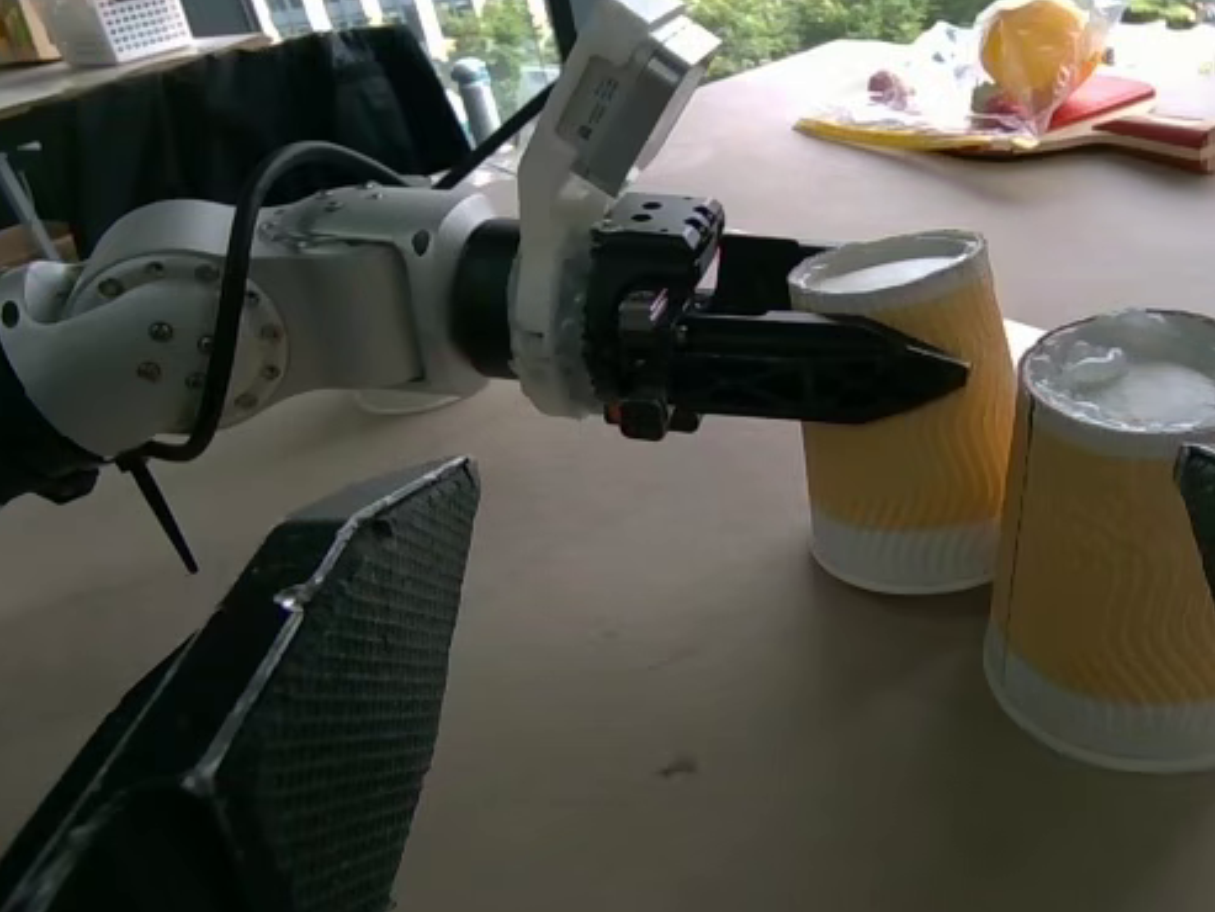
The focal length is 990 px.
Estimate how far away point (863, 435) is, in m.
0.264
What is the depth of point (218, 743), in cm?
5.8
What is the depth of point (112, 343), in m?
0.266
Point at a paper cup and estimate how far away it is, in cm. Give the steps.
Location: (1105, 659)
Opposite edges: (1113, 765), (1151, 311)
Span in pixels = sqrt((1151 - 1113)**2 + (765 - 311)**2) = 456 px
Actual span ~ 10.3 cm
Depth = focal length * actual span / span in pixels = 990 * 10.3 / 456 = 22.4 cm
